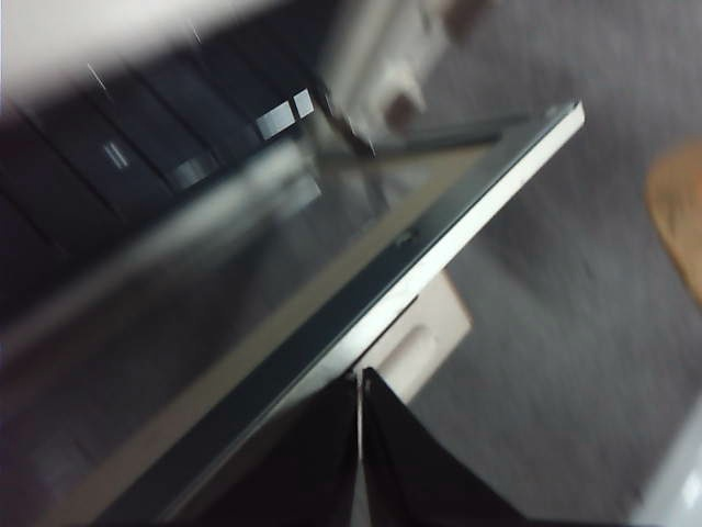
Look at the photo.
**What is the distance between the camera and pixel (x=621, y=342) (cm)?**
35.7

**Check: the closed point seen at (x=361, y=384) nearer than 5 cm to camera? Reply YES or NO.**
NO

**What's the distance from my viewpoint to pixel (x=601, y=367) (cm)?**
34.4

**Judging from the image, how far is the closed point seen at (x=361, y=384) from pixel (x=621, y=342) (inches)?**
12.3

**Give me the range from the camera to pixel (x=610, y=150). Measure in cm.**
42.3

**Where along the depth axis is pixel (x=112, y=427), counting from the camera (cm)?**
24.1

